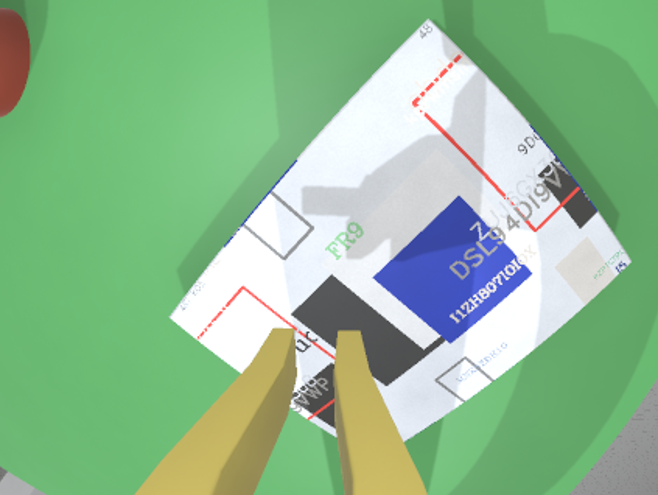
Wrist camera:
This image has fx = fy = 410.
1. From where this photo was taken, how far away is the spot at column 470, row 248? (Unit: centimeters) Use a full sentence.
Relative to the camera, the spot at column 470, row 248 sits at a depth of 15.5 centimeters.
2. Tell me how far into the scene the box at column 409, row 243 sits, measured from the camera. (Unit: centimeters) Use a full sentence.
In this image, the depth of the box at column 409, row 243 is roughly 15.8 centimeters.
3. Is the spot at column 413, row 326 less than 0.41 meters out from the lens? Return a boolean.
True
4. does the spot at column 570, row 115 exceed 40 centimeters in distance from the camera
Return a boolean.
False
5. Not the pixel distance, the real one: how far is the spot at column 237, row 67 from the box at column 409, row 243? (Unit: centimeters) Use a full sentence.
Taking depth into account, the spot at column 237, row 67 and the box at column 409, row 243 are 10.3 centimeters apart.
